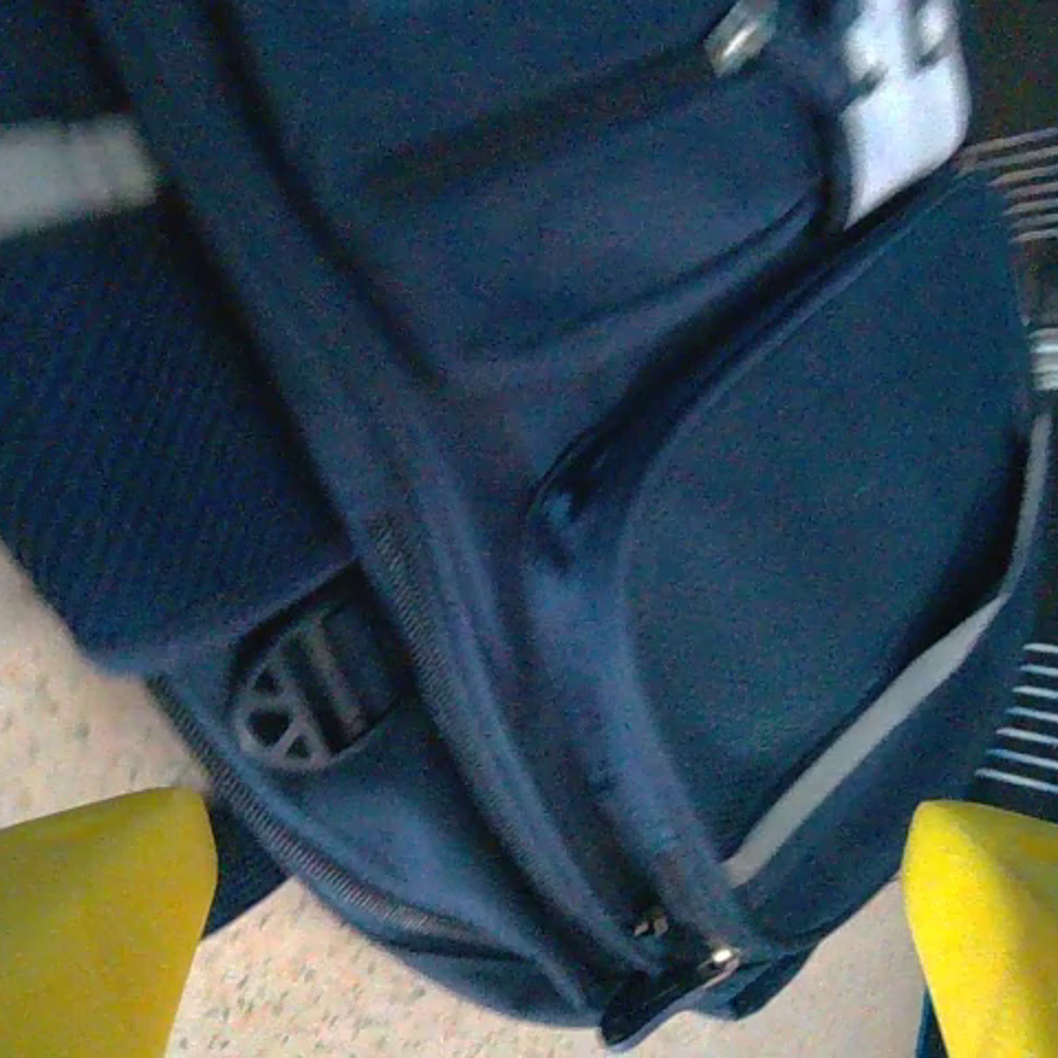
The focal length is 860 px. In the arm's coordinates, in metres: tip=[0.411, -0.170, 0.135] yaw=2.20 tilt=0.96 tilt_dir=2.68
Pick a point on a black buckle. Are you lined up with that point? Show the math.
Black buckle: pixel (294, 695)
Going straight down, the gripper lands at: (83, 668)
Gap right in the picture ≈ 0.021 m
Gap up in the picture ≈ -0.003 m
Picture right, in the arm's axes = (cos(yaw), sin(yaw)) = (cos(2.20), sin(2.20)) = (-0.589, 0.808)
Picture up, in the arm's axes = (-sin(yaw), cos(yaw)) = (-0.808, -0.589)
Move = gap right × picture right + gap up × picture up = 0.021 × (-0.589, 0.808) + (-0.003) × (-0.808, -0.589) = (-0.010, 0.019) m
New position = tip + move = (0.411, -0.170) + (-0.010, 0.019) = (0.401, -0.151) m
Length of the move = √((-0.010)² + 0.019²) = 0.021 m
Lined up (within 0.02 m)? 0.021 ≥ 0.02, so no
